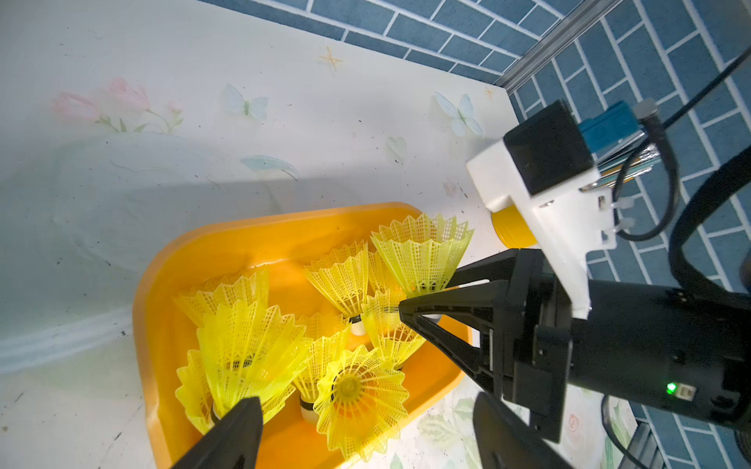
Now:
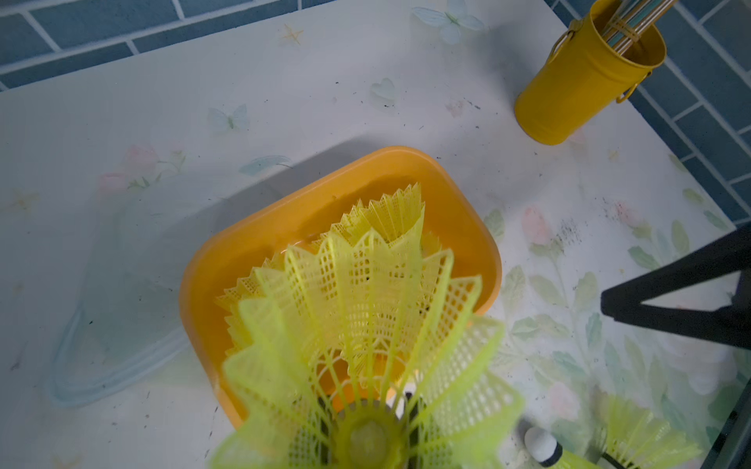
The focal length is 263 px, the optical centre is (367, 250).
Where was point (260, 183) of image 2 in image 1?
[258, 182]
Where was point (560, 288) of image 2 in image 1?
hidden
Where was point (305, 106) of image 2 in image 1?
[325, 128]
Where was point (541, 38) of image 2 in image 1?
hidden
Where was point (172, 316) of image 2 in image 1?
[96, 298]
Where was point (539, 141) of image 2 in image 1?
[504, 243]
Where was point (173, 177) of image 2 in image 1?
[159, 135]
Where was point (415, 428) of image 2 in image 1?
on the gripper
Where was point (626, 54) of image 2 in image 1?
hidden
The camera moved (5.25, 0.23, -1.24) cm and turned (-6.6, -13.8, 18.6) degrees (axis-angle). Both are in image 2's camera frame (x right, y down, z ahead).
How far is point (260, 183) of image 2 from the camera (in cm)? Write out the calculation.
Same point in image 1: (258, 182)
Lens distortion: small
With the camera's turn undone = (258, 182) rotated by (6.6, 13.8, -18.6) degrees = (304, 183)
Parallax in x = 304 − 260 = 44 px
Pixels from centre = 304 − 367 = -63 px
Depth = (focal length × move right − pixels from centre × move ahead) ÷ parallax = (263 × 5.25 − (-63) × (-1.24)) ÷ 44 = (1380.75 − 78.12) ÷ 44 = 1302.63 ÷ 44 = 29.6 cm
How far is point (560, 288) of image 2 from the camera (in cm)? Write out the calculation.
Same point in image 1: hidden, so can't triangulate
Depth ≈ 31.7 cm
